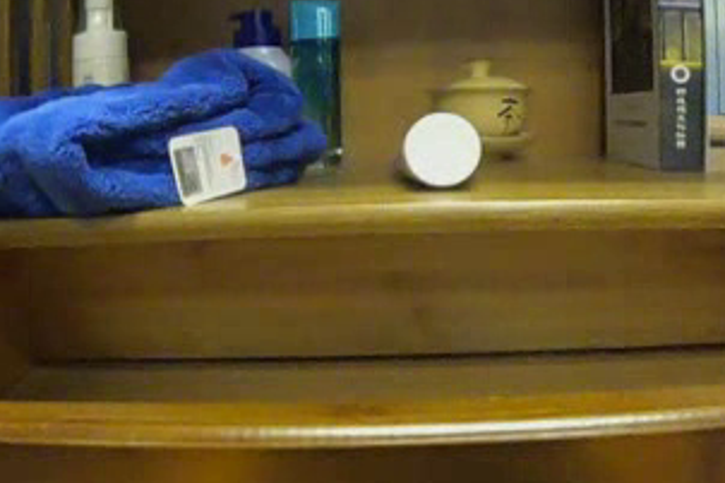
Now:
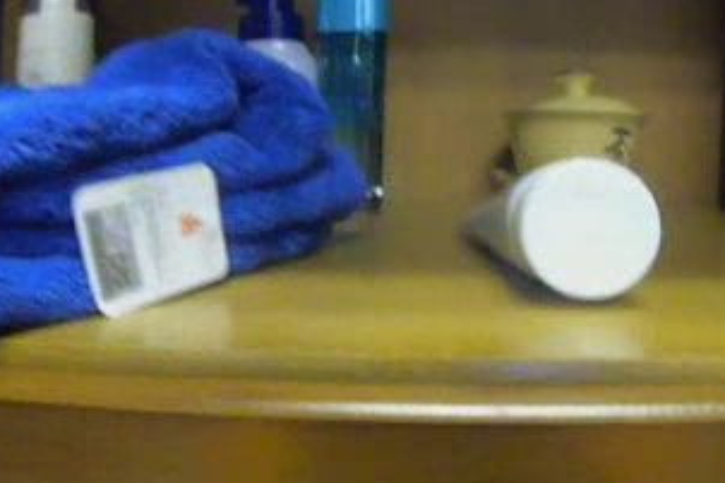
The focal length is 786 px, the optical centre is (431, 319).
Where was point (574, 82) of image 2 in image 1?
[477, 67]
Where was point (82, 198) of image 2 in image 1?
[172, 143]
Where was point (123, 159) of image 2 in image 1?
[190, 123]
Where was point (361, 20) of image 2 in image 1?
[322, 30]
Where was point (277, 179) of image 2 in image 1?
[272, 135]
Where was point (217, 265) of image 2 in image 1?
[240, 183]
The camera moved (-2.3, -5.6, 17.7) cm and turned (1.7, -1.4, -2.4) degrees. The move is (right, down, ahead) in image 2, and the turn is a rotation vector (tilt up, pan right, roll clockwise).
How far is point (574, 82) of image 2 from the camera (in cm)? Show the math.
Same point in image 1: (477, 67)
Lens distortion: too large to triangulate
Depth by eye ≈ 42.9 cm
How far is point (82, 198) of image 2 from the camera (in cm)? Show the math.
Same point in image 1: (172, 143)
Lens distortion: too large to triangulate
Depth by eye ≈ 18.4 cm
